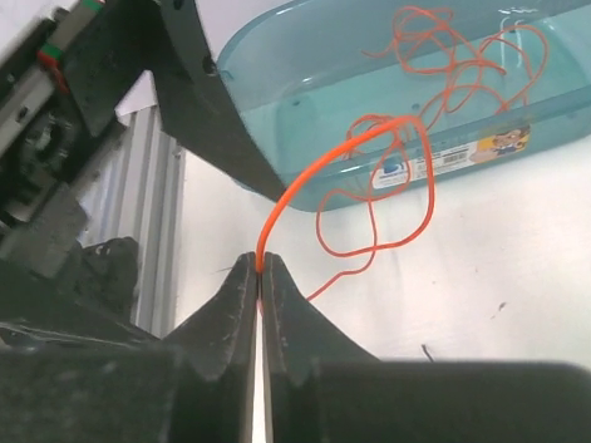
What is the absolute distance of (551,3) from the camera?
501 millimetres

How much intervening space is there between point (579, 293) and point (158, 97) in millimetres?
315

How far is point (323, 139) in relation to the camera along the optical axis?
512mm

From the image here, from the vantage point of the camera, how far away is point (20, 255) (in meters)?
0.186

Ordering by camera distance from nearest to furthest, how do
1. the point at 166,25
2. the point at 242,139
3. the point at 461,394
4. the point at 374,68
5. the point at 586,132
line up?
the point at 461,394 → the point at 166,25 → the point at 242,139 → the point at 586,132 → the point at 374,68

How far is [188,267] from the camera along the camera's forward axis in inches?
18.59

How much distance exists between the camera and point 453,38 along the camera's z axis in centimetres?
52.8

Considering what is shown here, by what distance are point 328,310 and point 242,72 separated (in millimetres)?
282

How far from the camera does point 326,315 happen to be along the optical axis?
40.2cm

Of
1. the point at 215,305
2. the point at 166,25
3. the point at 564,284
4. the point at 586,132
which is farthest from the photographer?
the point at 586,132

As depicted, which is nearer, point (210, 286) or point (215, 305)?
point (215, 305)

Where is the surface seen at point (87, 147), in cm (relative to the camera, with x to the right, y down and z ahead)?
(-9.2, -3.3, 20.9)

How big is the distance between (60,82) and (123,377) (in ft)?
0.526

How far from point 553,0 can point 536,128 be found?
0.670 ft

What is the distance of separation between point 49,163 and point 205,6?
0.399 metres

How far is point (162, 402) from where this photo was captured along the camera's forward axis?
0.111 ft

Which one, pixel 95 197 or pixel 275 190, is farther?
pixel 95 197

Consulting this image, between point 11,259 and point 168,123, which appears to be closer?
point 11,259

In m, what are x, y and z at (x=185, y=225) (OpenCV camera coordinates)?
(-0.116, 0.004, 0.505)

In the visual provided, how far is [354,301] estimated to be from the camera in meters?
0.402

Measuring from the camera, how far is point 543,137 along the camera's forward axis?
0.398 meters

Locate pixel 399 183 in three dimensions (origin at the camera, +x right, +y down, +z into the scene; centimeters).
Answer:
(8.8, -3.2, 42.1)

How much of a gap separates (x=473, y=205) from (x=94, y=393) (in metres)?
0.422
